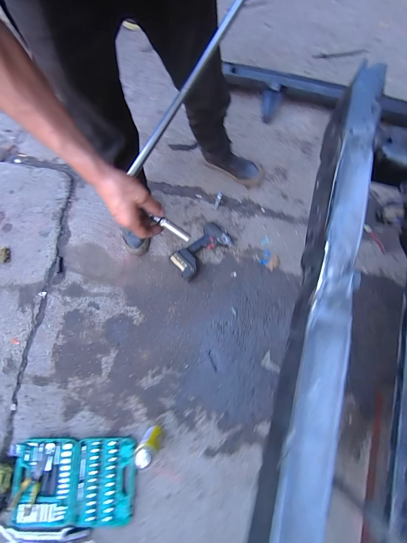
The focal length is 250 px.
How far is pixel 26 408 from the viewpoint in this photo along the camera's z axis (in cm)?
91.1

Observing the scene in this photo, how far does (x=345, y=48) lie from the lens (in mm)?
1284

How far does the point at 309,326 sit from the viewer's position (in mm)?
347

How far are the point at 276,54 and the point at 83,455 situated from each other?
6.476ft

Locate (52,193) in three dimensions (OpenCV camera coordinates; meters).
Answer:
(-0.664, -0.342, 1.117)

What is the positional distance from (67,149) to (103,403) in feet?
2.873

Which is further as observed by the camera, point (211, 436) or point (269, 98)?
point (269, 98)

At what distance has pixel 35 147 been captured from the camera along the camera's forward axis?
1221 mm

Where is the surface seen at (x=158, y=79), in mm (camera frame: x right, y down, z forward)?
(-220, -931, 1238)

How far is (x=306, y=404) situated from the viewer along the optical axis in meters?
0.322

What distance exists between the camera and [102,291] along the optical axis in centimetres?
101.5

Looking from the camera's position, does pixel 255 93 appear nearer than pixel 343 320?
No

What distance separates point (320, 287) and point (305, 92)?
1185 mm

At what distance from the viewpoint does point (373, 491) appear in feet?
2.592

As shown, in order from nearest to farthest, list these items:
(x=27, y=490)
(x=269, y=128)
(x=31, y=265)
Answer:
(x=27, y=490) < (x=31, y=265) < (x=269, y=128)

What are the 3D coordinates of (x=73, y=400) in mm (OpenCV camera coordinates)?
(-472, 466, 924)

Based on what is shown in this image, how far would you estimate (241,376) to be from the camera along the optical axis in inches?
36.81

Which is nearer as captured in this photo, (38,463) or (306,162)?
(38,463)

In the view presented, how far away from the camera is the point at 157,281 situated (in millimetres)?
1027

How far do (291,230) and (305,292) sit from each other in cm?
69.2

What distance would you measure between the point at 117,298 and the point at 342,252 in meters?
0.848

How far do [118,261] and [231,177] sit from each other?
610 millimetres

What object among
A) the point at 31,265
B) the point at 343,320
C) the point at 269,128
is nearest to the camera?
the point at 343,320
